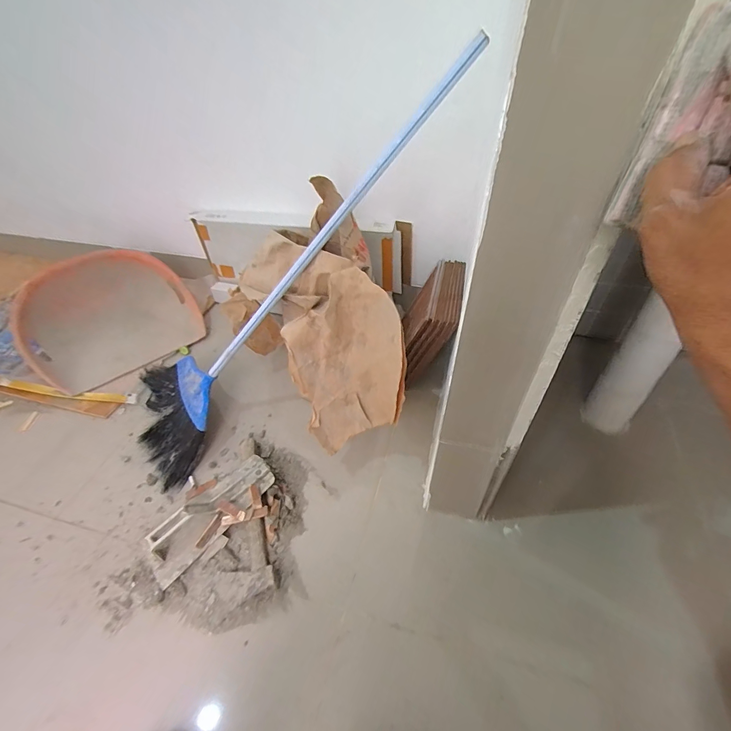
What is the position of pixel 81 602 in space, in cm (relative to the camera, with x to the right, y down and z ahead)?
(-48.3, 40.4, 62.6)

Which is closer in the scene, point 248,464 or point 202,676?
point 202,676

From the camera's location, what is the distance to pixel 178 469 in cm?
77.0

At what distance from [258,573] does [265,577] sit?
0.072 feet

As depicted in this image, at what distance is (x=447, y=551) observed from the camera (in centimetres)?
66.5

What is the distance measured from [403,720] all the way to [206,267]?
1.378 m

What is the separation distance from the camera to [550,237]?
0.309 metres

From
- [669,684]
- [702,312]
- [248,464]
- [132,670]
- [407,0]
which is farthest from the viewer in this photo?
[407,0]

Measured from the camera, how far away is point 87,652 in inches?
22.71

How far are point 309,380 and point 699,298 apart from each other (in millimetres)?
572

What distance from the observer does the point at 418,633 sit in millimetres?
583

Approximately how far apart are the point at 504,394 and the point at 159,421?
79.0 cm

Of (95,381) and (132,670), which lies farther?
(95,381)

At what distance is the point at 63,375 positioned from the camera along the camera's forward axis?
3.371 ft

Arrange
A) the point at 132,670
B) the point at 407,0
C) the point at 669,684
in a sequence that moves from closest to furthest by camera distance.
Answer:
1. the point at 669,684
2. the point at 132,670
3. the point at 407,0

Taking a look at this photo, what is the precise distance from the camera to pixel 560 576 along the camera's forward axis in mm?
617

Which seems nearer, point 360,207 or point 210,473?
point 210,473

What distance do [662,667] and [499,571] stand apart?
23.3 cm

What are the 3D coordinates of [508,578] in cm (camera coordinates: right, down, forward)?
(24.4, 36.3, 62.7)

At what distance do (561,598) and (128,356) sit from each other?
121.3cm

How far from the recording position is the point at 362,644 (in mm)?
573

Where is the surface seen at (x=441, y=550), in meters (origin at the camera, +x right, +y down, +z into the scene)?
(0.137, 0.335, 0.666)

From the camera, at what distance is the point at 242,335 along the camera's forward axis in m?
0.763
